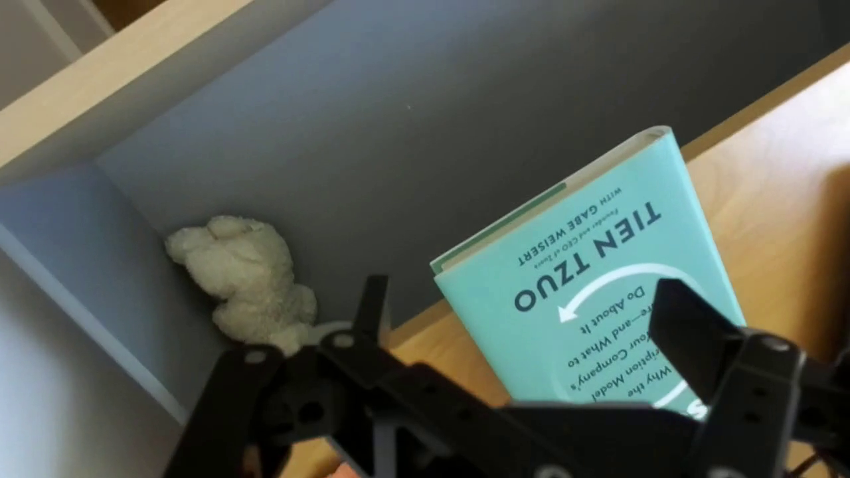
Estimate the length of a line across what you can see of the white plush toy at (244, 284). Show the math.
Actual span ≈ 8.0 cm
Opposite edges: (220, 301), (290, 254)
Span in the image = √((290 - 220)² + (301 - 254)²) = 84 px
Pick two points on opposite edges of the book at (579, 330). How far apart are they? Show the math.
Actual span ≈ 15.8 cm
Opposite edges: (500, 380), (715, 246)
Span in the image = √((715 - 500)² + (380 - 246)²) = 253 px
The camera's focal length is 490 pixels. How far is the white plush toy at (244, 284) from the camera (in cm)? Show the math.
Depth = focal length × actual span / span in the image = 490 × 8.0 / 84 = 46.7 cm
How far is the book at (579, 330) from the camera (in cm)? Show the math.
Depth = focal length × actual span / span in the image = 490 × 15.8 / 253 = 30.6 cm
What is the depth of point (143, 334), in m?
0.40
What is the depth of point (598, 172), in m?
0.28
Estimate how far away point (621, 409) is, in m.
0.10
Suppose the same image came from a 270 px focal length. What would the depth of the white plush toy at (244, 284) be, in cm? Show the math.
Depth = focal length × actual span / span in the image = 270 × 8.0 / 84 = 25.7 cm
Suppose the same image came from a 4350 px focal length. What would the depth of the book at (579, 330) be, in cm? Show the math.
Depth = focal length × actual span / span in the image = 4350 × 15.8 / 253 = 271.7 cm
